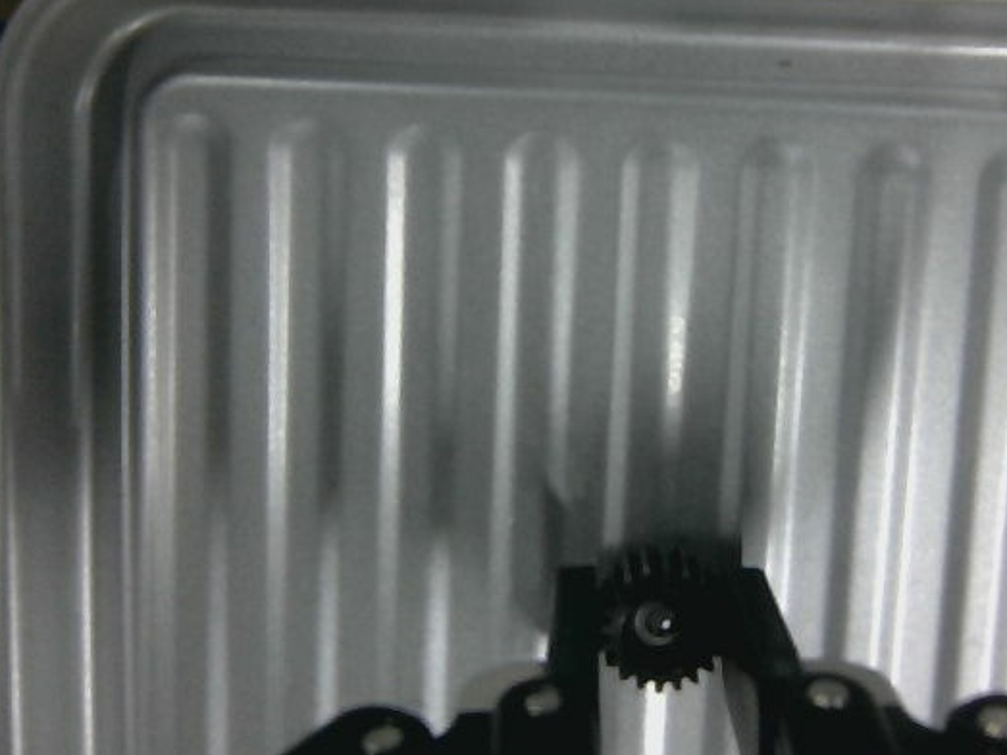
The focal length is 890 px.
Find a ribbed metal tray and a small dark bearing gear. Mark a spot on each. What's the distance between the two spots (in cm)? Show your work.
Ribbed metal tray: pixel (428, 274), depth ≈ 15.1 cm
Small dark bearing gear: pixel (655, 590), depth ≈ 14.8 cm
Gap in the image plane ≈ 6.5 cm
Depth gap = 15.1 − 14.8 = 0.3 cm
Straight-line distance = √(gap in the image plane² + depth gap²) = √(6.5² + 0.3²) = 6.5 cm
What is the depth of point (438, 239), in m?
0.151
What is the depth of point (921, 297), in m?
0.150
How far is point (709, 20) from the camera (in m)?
0.144
